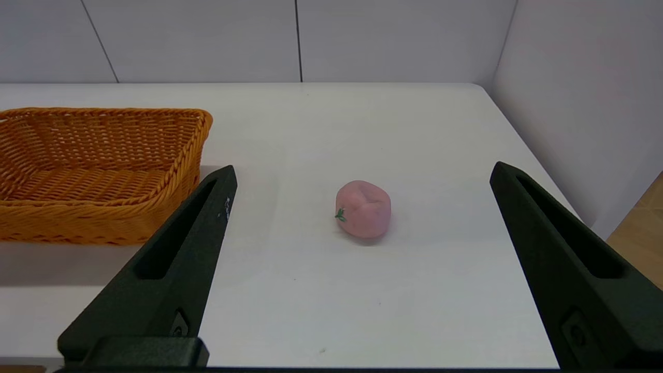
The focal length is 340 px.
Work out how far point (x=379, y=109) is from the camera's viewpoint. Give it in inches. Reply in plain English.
It's about 22.2 in away.
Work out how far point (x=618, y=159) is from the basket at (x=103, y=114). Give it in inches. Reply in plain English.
Somewhere around 23.2 in.
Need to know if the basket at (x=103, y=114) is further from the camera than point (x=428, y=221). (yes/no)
Yes.
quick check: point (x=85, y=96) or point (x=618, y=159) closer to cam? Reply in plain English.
point (x=618, y=159)
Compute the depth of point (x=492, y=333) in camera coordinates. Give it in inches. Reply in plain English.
It's roughly 10.0 in from the lens.
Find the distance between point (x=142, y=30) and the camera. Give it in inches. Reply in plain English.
Estimated at 24.0 in.
